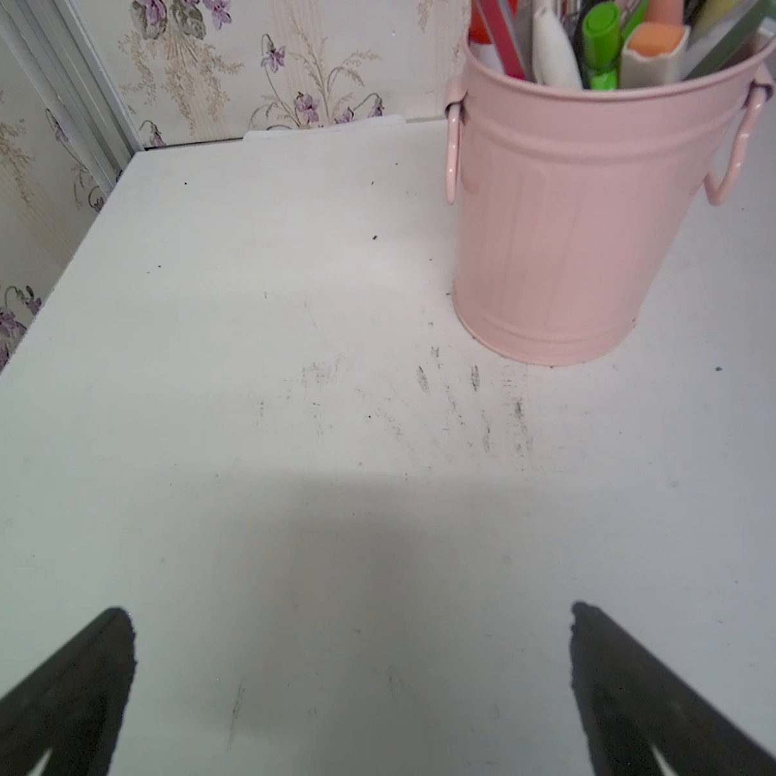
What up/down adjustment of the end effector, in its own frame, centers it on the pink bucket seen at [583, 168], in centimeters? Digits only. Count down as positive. -8.3
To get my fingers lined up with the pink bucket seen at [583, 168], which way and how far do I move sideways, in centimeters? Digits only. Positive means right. 7.1
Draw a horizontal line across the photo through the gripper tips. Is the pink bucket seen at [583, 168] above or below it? above
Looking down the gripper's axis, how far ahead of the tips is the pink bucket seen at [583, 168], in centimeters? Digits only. 8.9
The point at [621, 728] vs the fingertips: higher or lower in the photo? lower
